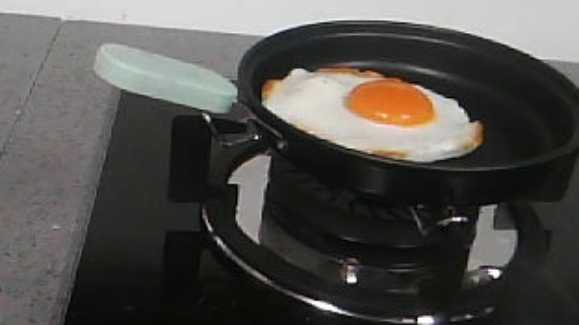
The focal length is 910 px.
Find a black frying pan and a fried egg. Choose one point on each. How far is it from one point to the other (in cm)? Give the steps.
Black frying pan: pixel (526, 121), depth: about 46.4 cm
Fried egg: pixel (373, 110), depth: about 44.6 cm
Gap across the image: about 8.1 cm
Depth gap = 46.4 - 44.6 = 1.8 cm
Straight-line distance = sqrt(gap across the image^2 + depth gap^2) = sqrt(8.1^2 + 1.8^2) = 8.3 cm
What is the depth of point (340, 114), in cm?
44.6
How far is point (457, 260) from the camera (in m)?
0.44
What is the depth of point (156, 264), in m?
0.44
